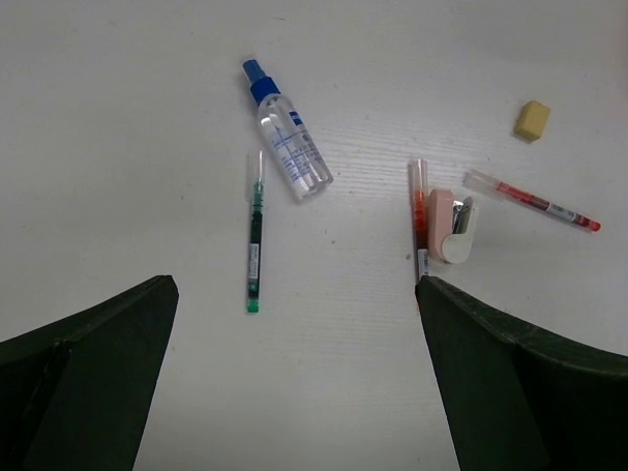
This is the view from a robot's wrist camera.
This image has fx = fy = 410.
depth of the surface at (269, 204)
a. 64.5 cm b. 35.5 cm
b. 35.5 cm
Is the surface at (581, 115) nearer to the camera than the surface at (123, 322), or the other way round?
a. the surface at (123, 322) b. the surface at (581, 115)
a. the surface at (123, 322)
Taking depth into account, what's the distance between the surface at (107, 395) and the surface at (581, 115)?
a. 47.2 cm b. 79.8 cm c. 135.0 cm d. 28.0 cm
a. 47.2 cm
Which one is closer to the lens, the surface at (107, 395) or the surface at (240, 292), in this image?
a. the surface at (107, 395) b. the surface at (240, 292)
a. the surface at (107, 395)
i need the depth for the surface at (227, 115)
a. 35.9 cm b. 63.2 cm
a. 35.9 cm
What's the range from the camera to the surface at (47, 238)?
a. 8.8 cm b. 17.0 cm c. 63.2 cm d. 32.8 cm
d. 32.8 cm
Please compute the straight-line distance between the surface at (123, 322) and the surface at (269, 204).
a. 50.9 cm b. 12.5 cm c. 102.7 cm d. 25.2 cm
d. 25.2 cm
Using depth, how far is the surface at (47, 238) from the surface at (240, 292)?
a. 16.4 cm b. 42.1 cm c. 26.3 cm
a. 16.4 cm
